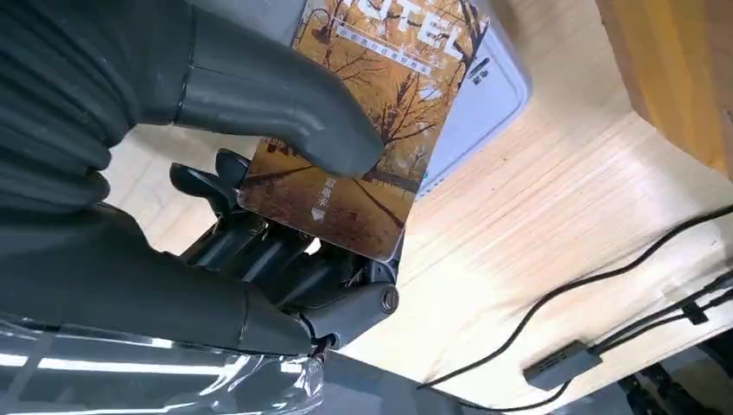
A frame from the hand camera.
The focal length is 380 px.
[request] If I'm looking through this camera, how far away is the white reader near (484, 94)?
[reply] 14.0 cm
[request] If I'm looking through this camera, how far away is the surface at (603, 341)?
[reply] 38.0 cm
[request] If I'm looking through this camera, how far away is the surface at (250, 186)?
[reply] 11.9 cm
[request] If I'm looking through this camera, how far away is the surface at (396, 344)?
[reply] 30.0 cm
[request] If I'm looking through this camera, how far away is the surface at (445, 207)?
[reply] 21.0 cm
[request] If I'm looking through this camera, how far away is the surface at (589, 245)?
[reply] 26.2 cm
